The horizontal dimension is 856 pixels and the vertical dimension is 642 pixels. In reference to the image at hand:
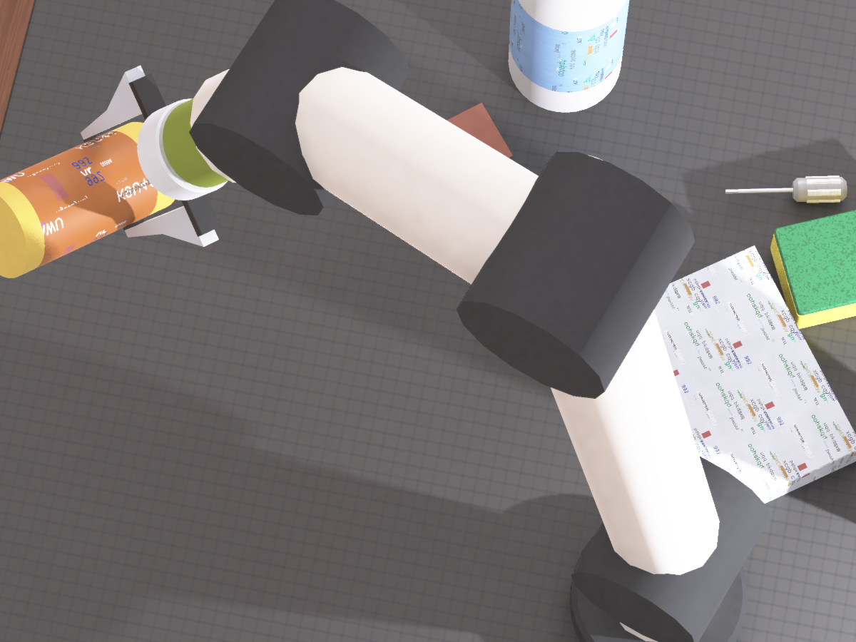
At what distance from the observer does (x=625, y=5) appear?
8.273ft

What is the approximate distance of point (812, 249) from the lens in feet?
8.452

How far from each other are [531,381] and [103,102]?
15.79 inches

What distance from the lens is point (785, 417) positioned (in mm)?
2540

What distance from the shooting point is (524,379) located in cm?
258.4

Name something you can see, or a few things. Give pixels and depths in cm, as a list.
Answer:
- bottle [73, 200]: 229.1 cm
- screwdriver [809, 189]: 261.3 cm

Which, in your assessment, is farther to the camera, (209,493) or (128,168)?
(209,493)

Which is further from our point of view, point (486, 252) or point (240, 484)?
point (240, 484)

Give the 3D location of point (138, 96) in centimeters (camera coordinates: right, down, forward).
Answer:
(-19.2, -14.9, 226.7)

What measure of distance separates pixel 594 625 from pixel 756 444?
0.184 m

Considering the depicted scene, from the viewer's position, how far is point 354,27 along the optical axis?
83.67 inches

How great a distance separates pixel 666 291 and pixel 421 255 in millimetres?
192

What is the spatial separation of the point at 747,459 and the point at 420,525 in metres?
0.248

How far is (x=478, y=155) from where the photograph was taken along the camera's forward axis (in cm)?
202.8

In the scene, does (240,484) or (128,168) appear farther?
(240,484)

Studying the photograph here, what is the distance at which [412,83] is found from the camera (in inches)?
104.84

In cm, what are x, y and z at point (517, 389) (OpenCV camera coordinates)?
(6.8, 5.2, 258.2)

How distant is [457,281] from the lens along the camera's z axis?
8.563ft
